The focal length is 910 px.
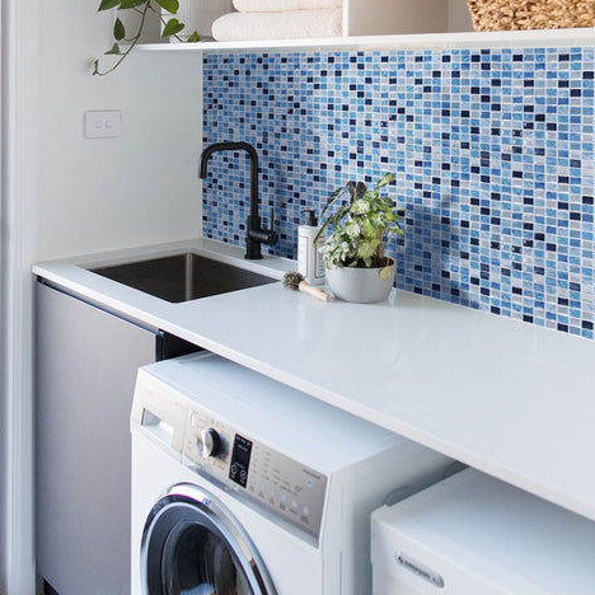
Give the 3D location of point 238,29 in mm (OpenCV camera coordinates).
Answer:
(-144, -652, 2186)

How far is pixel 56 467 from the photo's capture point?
2466 millimetres

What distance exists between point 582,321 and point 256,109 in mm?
1174

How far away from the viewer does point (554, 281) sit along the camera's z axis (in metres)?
1.95

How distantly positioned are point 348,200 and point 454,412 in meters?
1.03

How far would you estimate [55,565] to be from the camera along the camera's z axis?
2515 mm

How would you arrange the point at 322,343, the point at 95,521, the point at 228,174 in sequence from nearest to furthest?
the point at 322,343, the point at 95,521, the point at 228,174

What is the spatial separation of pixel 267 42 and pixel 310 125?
41cm

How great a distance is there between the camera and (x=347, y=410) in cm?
156

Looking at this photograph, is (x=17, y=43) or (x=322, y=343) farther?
(x=17, y=43)

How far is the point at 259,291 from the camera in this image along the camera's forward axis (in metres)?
2.25

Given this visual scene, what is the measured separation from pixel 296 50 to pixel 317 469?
1.35 metres

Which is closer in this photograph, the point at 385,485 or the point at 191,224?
the point at 385,485

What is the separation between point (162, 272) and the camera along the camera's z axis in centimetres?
269

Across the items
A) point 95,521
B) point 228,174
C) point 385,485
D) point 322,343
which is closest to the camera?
point 385,485

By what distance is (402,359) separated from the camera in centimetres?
176

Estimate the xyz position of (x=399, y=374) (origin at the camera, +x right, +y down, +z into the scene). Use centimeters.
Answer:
(19, 14, 168)

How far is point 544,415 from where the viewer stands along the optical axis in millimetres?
1502

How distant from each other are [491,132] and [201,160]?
2.56ft

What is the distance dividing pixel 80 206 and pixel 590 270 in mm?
1420

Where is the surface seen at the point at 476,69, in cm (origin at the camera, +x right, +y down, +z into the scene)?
(40, -51, 202)

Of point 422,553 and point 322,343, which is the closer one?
point 422,553

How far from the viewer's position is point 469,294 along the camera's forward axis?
2130mm
